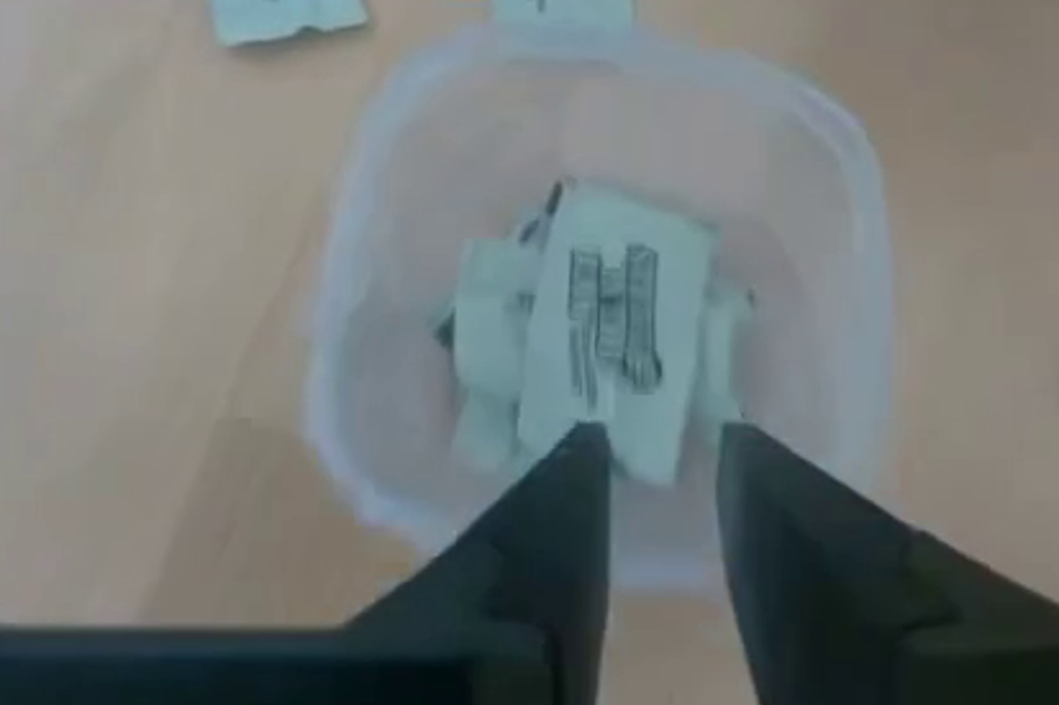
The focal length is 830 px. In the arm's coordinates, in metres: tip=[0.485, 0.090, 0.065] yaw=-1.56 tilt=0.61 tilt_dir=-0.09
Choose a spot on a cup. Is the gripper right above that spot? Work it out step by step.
Cup: pixel (606, 298)
Going straight down, the gripper lands at: (608, 512)
Offset right in the picture ≈ -0.001 m
Offset up in the picture ≈ 0.043 m
Picture right, in the arm's axes = (cos(yaw), sin(yaw)) = (cos(-1.56), sin(-1.56)) = (0.011, -1.000)
Picture up, in the arm's axes = (-sin(yaw), cos(yaw)) = (1.000, 0.011)
Move = offset right × picture right + offset up × picture up = -0.001 × (0.011, -1.000) + 0.043 × (1.000, 0.011) = (0.043, 0.001) m
Target = tip + move = (0.485, 0.090) + (0.043, 0.001) = (0.528, 0.091) m
Length of the move = √(0.043² + 0.001²) = 0.043 m
Lined up (within 0.02 m)? 0.043 ≥ 0.02, so no
